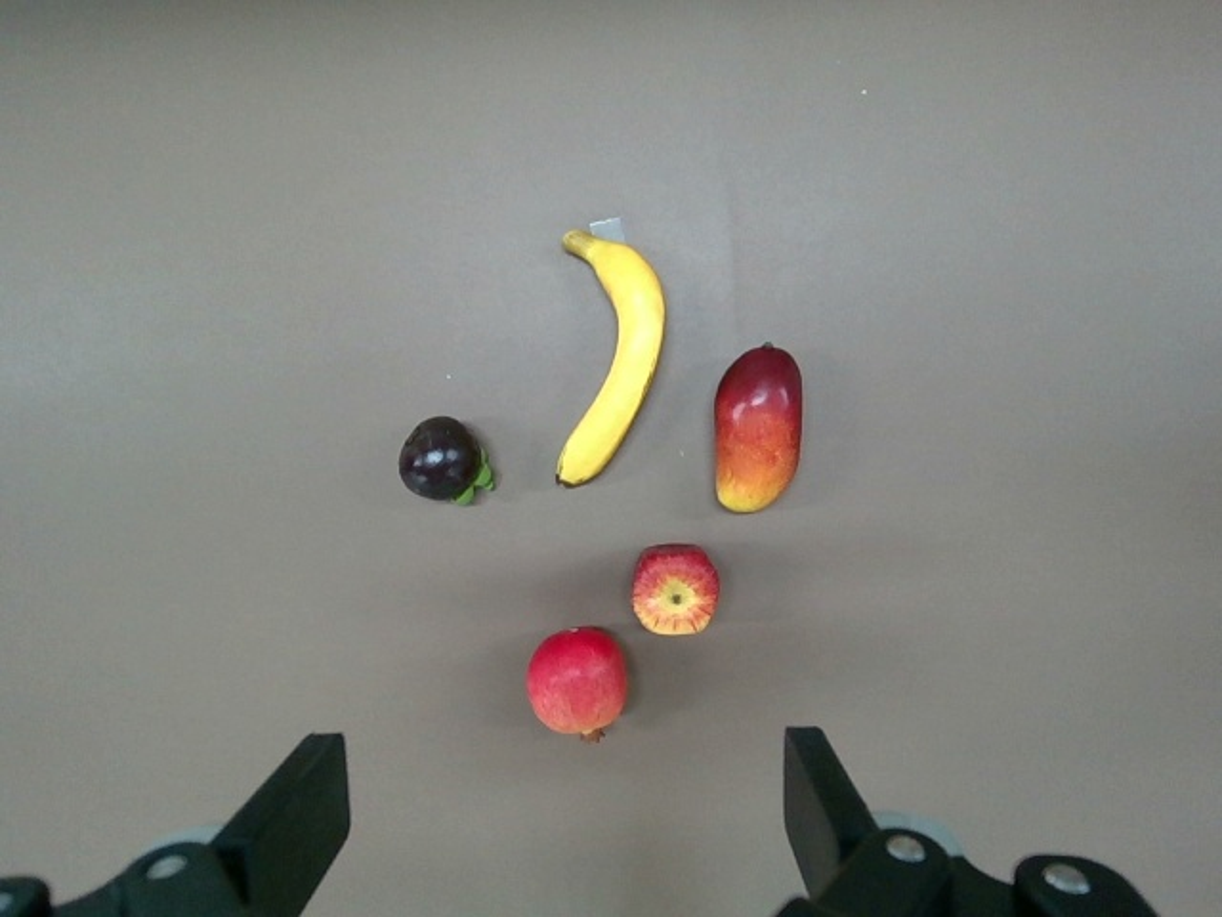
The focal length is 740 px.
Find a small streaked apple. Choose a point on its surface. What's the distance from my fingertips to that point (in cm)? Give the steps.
Where the fingertips would meet: pixel (570, 746), depth ~ 16.4 cm
Small streaked apple: pixel (673, 589), depth ~ 52.8 cm
Forward = object depth - fingertip depth = 52.8 - 16.4 = 36.4 cm
Right of the fingertips ~ 5.0 cm
Down from the fingertips ~ 2.5 cm
Straight-line distance = sqrt(forward**2 + right**2 + down**2) = sqrt(36.4**2 + 5.0**2 + 2.5**2) = 36.8 cm
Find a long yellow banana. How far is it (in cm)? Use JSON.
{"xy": [623, 360], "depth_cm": 53.8}
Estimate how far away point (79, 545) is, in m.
0.61
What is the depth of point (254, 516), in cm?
60.2
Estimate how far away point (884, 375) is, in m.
0.56
